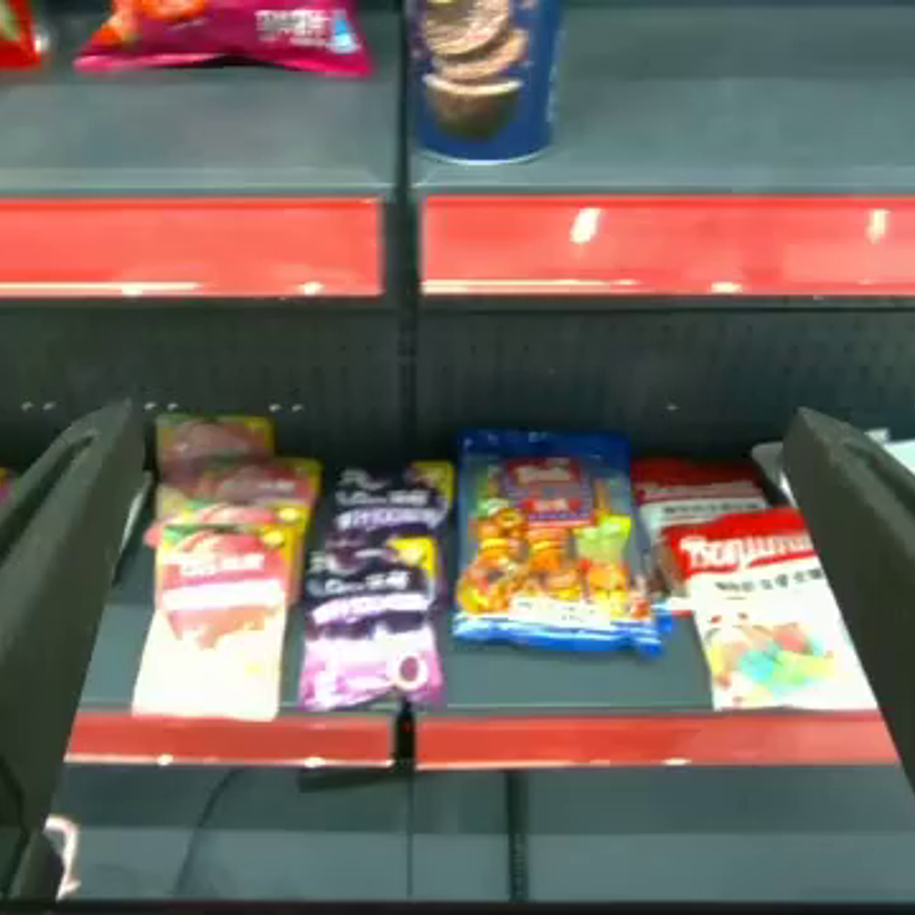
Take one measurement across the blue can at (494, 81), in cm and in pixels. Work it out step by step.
Actual span ~ 5.4 cm
Endpoints: (420, 81), (550, 81)
Span in the image = 550 - 420 = 130 px
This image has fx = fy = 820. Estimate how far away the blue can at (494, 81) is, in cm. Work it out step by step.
Depth = focal length * actual span / span in the image = 820 * 5.4 / 130 = 34.1 cm
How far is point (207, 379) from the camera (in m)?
0.774
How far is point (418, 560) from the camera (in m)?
0.706
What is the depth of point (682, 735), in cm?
62.4
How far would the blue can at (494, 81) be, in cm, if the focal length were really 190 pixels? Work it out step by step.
Depth = focal length * actual span / span in the image = 190 * 5.4 / 130 = 7.9 cm
